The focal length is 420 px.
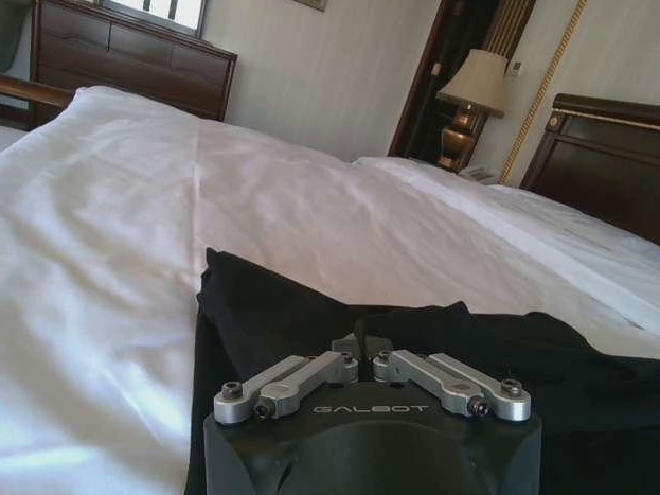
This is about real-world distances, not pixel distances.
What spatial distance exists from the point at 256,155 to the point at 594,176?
67.60 inches

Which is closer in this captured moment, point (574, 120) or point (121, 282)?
point (121, 282)

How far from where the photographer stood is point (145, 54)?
8.688ft

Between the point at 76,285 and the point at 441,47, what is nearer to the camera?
the point at 76,285

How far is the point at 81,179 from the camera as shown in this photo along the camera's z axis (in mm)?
606

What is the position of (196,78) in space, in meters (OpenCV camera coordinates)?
(-0.887, -1.122, 2.789)

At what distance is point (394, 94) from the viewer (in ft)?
12.265

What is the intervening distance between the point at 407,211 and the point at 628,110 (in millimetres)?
1502

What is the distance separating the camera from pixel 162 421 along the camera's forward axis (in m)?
0.268

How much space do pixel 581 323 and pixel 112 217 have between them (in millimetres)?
755

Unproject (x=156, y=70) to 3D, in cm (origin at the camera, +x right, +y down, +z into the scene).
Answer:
(-111.8, -114.0, 269.7)

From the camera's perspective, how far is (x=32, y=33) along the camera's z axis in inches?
96.39

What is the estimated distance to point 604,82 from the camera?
6.659ft

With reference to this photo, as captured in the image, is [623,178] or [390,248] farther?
[623,178]

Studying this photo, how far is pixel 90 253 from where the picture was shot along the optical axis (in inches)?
16.53

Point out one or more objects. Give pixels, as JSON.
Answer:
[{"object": "black cloth", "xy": [420, 339]}]

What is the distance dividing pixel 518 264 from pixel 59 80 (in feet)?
9.350

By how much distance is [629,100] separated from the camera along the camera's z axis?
1.909 m
